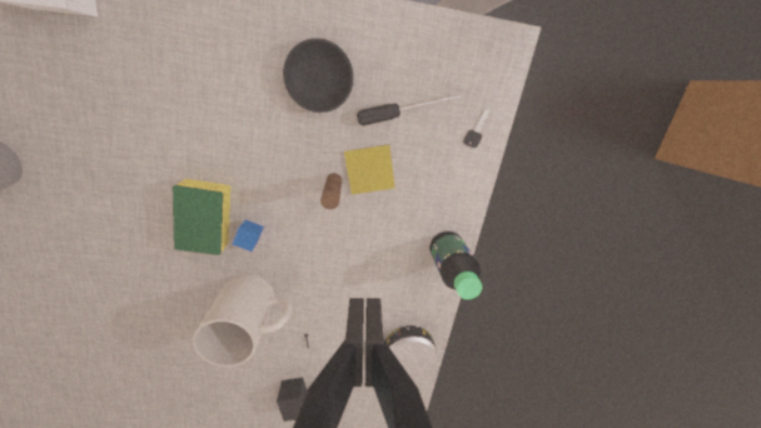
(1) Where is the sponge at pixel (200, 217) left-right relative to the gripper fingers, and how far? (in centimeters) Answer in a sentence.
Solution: The lateral move that lines the hand up with the sponge at pixel (200, 217) is 21.2 centimeters left.
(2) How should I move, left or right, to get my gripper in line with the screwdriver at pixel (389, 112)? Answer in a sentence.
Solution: From the hand's current position, the screwdriver at pixel (389, 112) is to the right.
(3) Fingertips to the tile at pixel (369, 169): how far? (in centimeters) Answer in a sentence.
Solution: Distance from the claw tips to the tile at pixel (369, 169) is estimated at 29.1 centimeters.
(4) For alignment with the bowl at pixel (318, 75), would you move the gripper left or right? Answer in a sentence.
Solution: Measured against the claw, the bowl at pixel (318, 75) lies left.
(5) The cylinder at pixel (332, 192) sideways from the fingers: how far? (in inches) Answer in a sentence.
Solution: The side offset from the fingertips to the cylinder at pixel (332, 192) works out to 1.5 inches left.
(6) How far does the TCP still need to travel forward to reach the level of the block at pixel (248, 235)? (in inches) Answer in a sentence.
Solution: Only counting the approach direction, the block at pixel (248, 235) is forward of the fingertip plane by 10.5 inches.
